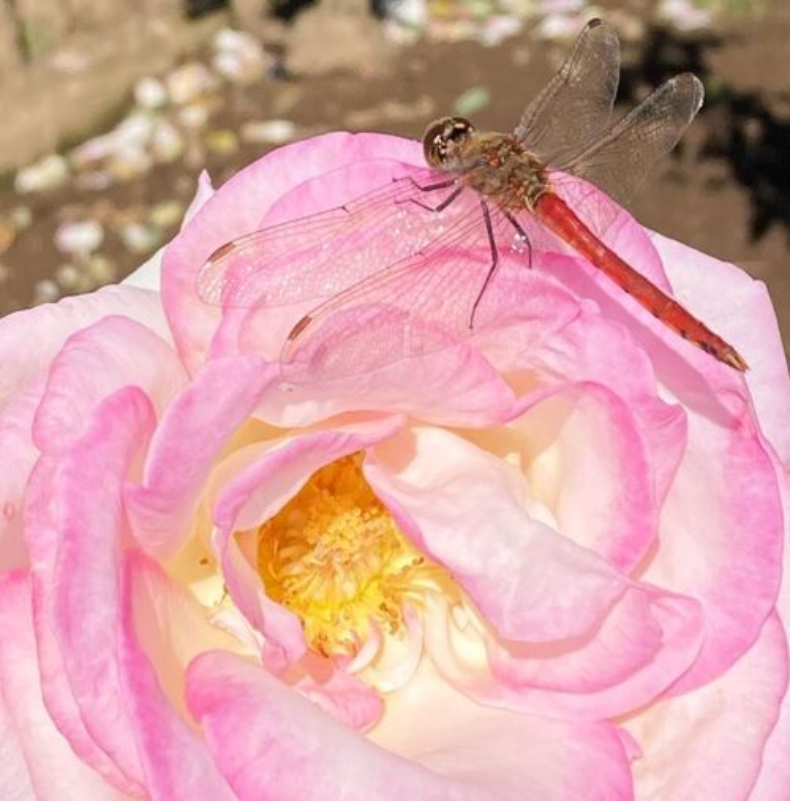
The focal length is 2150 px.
Checking the ruffled petal seen at x=86, y=583 against the red dragonfly seen at x=468, y=223, the farther from the camera turns out to be the red dragonfly.
A straight line from the red dragonfly seen at x=468, y=223 to the ruffled petal seen at x=86, y=583 would be 7 centimetres long.
The distance between the lens and the point at x=677, y=441 is 20 centimetres.
Between the point at x=463, y=275 and the point at x=677, y=441, the distance is 3 centimetres.
The z-distance from the camera to the point at x=716, y=403 is 20 centimetres.
The distance from the camera to the point at x=463, y=275 is 21 centimetres.
From the lens, the point at x=372, y=152 is about 21 centimetres away.
The direct distance between the point at x=716, y=403 and the point at x=372, y=152 works out to 4 centimetres.
